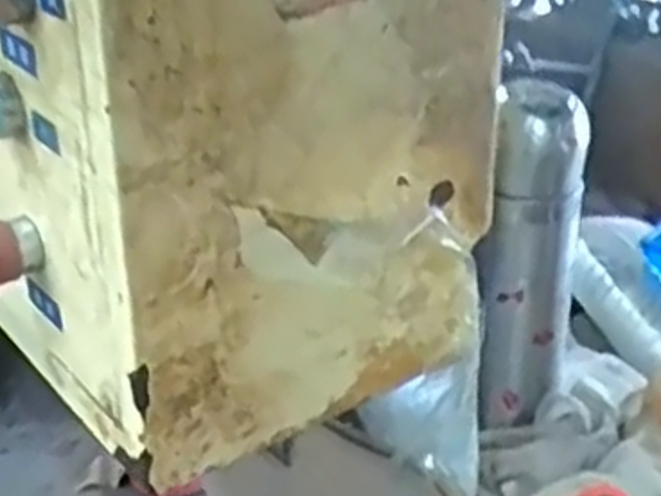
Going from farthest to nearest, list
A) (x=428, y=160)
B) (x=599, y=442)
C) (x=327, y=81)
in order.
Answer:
(x=599, y=442) > (x=428, y=160) > (x=327, y=81)

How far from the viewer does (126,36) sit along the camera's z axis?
418mm

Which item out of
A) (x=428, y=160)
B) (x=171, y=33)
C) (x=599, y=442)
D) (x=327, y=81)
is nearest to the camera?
(x=171, y=33)

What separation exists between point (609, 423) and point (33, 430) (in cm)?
174.4

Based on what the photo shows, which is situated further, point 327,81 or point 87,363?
point 87,363

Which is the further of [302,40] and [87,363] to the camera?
[87,363]

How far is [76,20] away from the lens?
42.7cm

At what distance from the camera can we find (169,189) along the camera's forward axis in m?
0.444

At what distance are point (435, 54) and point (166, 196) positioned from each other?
0.144 metres

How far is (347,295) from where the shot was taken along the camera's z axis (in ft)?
1.725

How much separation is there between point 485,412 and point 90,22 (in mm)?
380

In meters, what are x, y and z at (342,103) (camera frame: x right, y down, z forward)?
(0.005, -0.062, 0.487)

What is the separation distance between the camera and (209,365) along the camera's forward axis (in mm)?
496

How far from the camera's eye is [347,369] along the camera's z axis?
1.800ft

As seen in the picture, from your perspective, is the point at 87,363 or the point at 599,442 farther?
the point at 599,442

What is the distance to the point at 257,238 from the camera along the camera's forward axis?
48.4 cm

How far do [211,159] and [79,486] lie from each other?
174.5 centimetres

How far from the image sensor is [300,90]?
1.543 ft

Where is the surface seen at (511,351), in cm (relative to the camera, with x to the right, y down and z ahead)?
(10.8, 6.1, 68.8)

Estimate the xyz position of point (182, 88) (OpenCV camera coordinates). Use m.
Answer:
(-0.056, -0.061, 0.428)

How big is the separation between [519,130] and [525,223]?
5.5 cm

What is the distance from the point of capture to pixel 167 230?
17.78 inches

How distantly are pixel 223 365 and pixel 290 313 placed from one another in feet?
0.125
